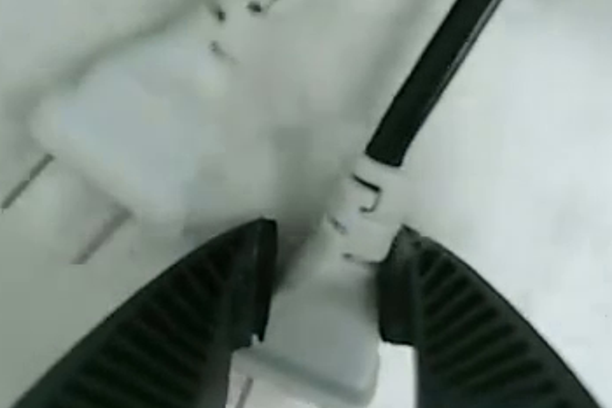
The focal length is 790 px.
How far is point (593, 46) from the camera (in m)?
0.121
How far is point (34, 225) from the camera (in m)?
0.137
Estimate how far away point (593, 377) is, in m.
0.148
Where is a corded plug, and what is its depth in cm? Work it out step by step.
Pixel: (320, 349)
Endpoints: (293, 394), (403, 213)
Span in pixels = √((403 - 293)² + (394 - 213)²) = 212 px
Physical span ≈ 3.6 cm
Depth = focal length × physical span / span in pixels = 790 × 3.6 / 212 = 13.4 cm
